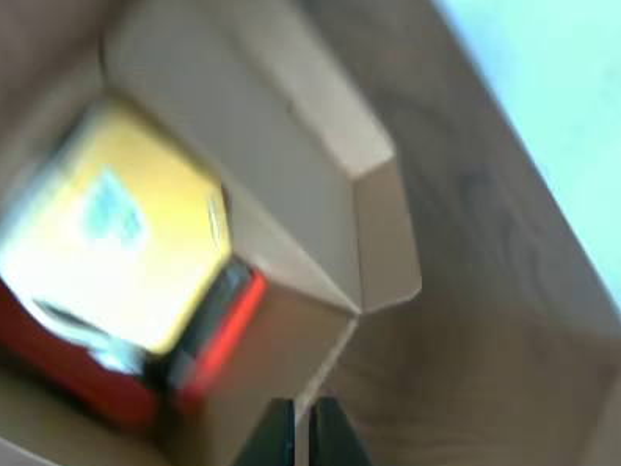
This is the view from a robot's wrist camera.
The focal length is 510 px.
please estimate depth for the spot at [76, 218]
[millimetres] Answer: Looks like 201 mm.
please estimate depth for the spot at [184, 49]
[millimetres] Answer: Looks like 258 mm.
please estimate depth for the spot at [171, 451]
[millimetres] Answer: Looks like 312 mm.
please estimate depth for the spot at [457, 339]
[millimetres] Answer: Looks like 532 mm.
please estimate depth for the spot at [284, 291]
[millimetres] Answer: Looks like 343 mm.
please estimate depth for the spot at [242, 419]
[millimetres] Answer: Looks like 296 mm.
